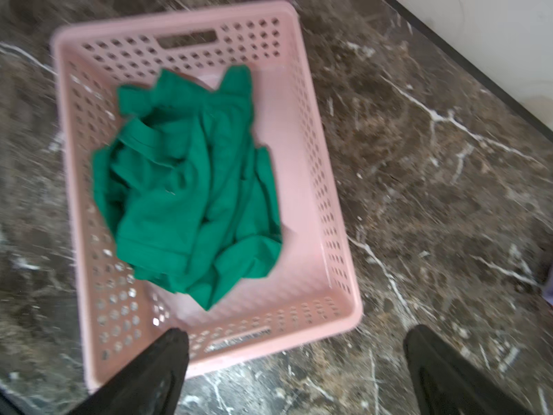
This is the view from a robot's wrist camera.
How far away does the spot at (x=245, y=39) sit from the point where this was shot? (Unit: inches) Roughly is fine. 12 in
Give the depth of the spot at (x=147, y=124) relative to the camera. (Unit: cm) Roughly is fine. 28 cm
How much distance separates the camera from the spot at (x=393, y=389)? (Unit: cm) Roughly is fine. 29 cm
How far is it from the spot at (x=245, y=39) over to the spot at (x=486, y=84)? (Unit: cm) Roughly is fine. 38 cm
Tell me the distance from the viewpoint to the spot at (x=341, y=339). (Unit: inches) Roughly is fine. 12 in
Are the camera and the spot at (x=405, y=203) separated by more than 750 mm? No
